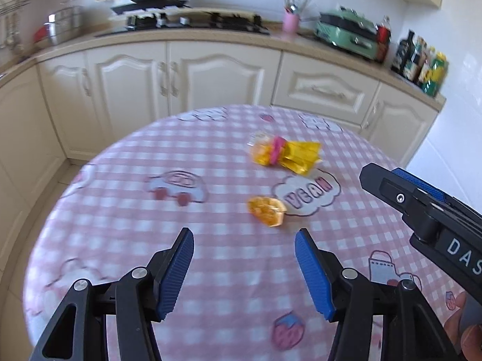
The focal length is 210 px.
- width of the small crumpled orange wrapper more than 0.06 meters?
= No
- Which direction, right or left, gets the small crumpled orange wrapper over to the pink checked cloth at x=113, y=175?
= left
